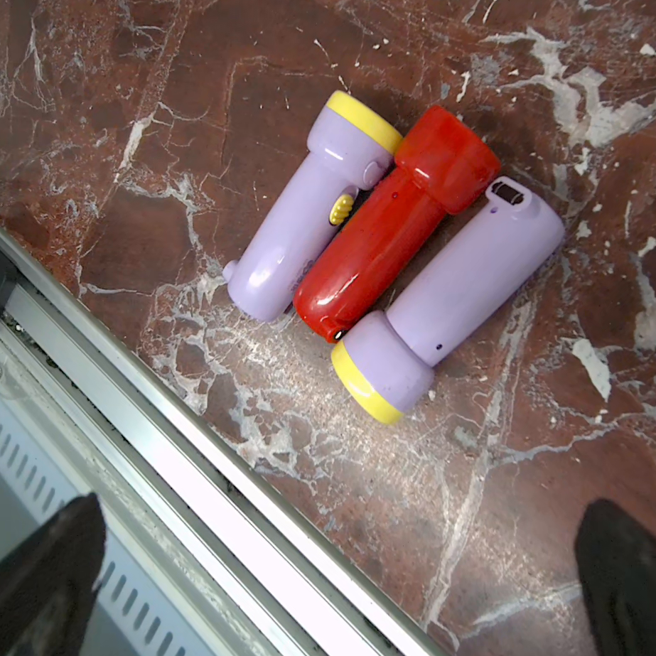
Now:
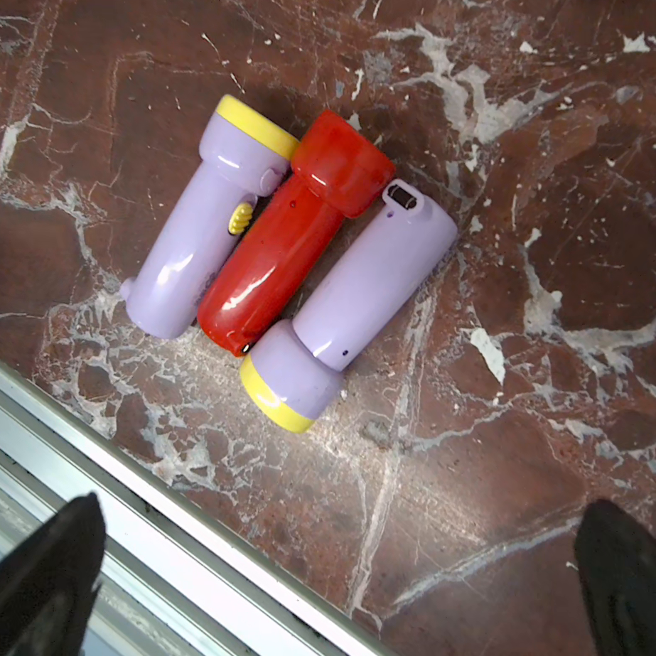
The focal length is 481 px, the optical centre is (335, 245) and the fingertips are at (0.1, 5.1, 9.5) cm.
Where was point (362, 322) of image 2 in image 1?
[459, 317]
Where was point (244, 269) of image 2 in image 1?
[342, 258]
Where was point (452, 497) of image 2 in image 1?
[544, 517]
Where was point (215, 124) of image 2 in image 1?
[325, 116]
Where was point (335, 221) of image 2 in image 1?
[436, 215]
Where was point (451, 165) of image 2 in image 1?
[559, 168]
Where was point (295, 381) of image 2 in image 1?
[387, 371]
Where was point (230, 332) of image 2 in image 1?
[324, 317]
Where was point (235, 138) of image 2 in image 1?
[343, 130]
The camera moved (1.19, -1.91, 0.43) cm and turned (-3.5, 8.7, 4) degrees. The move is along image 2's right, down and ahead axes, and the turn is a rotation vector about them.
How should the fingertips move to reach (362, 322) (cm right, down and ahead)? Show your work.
Match in image 1: (459, 317)
Lens distortion: small
With the camera's turn undone = (459, 317) rotated by (3.5, -8.7, -4) degrees = (386, 280)
Disparity in y = 280 - 322 = -42 px
Pixels from centre = 280 - 245 = 35 px
Depth = (focal length × move down - pixels from centre × move ahead) / disparity = (481 × (-1.91) - 35 × 0.43) / (-42) = (-918.71 - 15.05) / (-42) = -933.76 / (-42) = 22.2 cm
Right of the camera ≈ 1.2 cm
Down from the camera ≈ 3.3 cm
Offset = (right, down, depth) - fingertips = (1.2, 3.3, 22.2) - (0.1, 5.1, 9.5) = (1.1, -1.8, 12.7) cm
Between the fingers? no
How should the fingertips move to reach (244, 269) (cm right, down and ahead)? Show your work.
Match in image 1: (342, 258)
Lens distortion: small
With the camera's turn undone = (342, 258) rotated by (3.5, -8.7, -4) degrees = (268, 231)
Disparity in y = 231 - 269 = -38 px
Pixels from centre = 231 - 245 = -14 px
Depth = (focal length × move down - pixels from centre × move ahead) / disparity = (481 × (-1.91) - (-14) × 0.43) / (-38) = (-918.71 - (-6.02)) / (-38) = -912.69 / (-38) = 24.0 cm
Right of the camera = (x - centre x) × depth / focal length = (244 - 335) × 24.0 / 481 = -4.5 cm
Down from the camera = (y - centre y) × depth / focal length = (269 - 245) × 24.0 / 481 = 1.2 cm
Offset = (right, down, depth) - fingertips = (-4.5, 1.2, 24.0) - (0.1, 5.1, 9.5) = (-4.6, -3.9, 14.5) cm
Between the fingers? no
